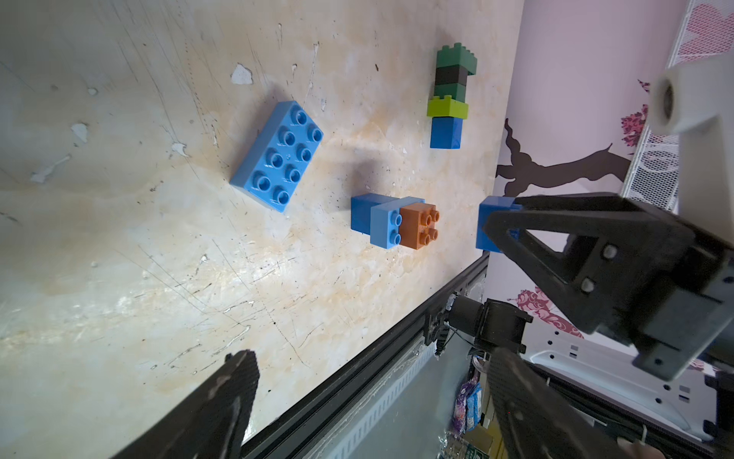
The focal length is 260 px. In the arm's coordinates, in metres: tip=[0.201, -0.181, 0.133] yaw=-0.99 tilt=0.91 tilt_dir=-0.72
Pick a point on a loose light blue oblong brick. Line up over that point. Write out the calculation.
Loose light blue oblong brick: at (278, 154)
Spot straight below the gripper: (224, 270)
Offset right in the picture ~ 0.031 m
Offset up in the picture ~ 0.069 m
Picture right, in the arm's axes = (cos(yaw), sin(yaw)) = (cos(-0.99), sin(-0.99)) = (0.549, -0.836)
Picture up, in the arm's axes = (-sin(yaw), cos(yaw)) = (0.836, 0.549)
Move = offset right * picture right + offset up * picture up = 0.031 * (0.549, -0.836) + 0.069 * (0.836, 0.549) = (0.075, 0.012) m
Target = tip + move = (0.201, -0.181) + (0.075, 0.012) = (0.276, -0.169) m
Length of the move = sqrt(0.075**2 + 0.012**2) = 0.076 m
Already lined up (within 0.02 m)? 0.076 >= 0.02, so no
